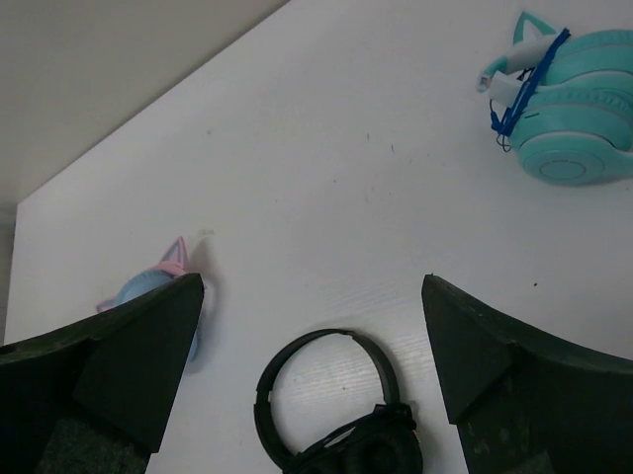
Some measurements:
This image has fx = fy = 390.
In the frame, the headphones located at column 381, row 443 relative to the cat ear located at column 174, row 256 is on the right.
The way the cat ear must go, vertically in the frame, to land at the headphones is down.
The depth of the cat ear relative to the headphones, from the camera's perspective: farther.
